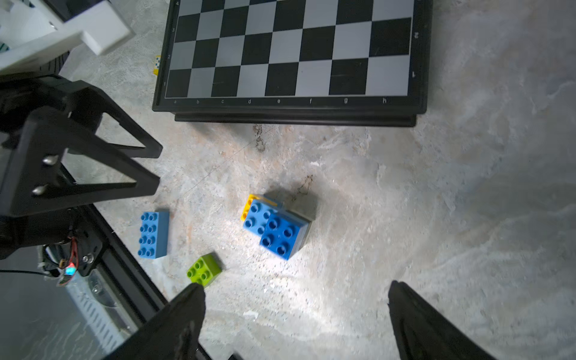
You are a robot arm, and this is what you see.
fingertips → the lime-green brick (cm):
23.0
